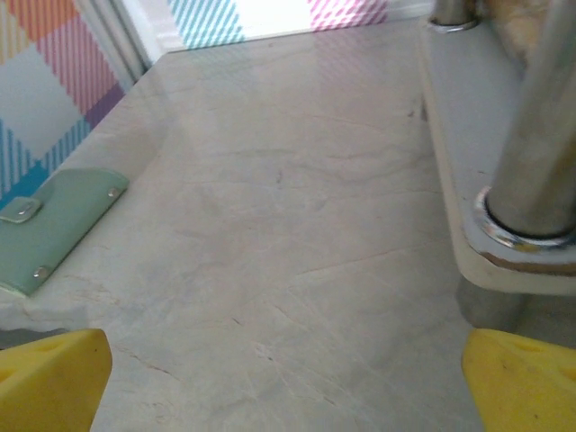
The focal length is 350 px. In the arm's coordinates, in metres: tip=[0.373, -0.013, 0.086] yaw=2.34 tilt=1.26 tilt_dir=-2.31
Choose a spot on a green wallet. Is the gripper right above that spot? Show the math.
Green wallet: pixel (42, 225)
Spot straight below the gripper: (317, 426)
Offset right in the image ≈ -0.183 m
Offset up in the image ≈ 0.130 m
Image right, in the arm's axes = (cos(yaw), sin(yaw)) = (cos(2.34), sin(2.34)) = (-0.696, 0.718)
Image up, in the arm's axes = (-sin(yaw), cos(yaw)) = (-0.718, -0.696)
Move = offset right × image right + offset up × image up = -0.183 × (-0.696, 0.718) + 0.130 × (-0.718, -0.696) = (0.034, -0.222) m
Goal = tip + move = (0.373, -0.013) + (0.034, -0.222) = (0.407, -0.235) m
Length of the move = √(0.034² + (-0.222)²) = 0.225 m
Lined up (within 0.02 m)? 0.225 ≥ 0.02, so no
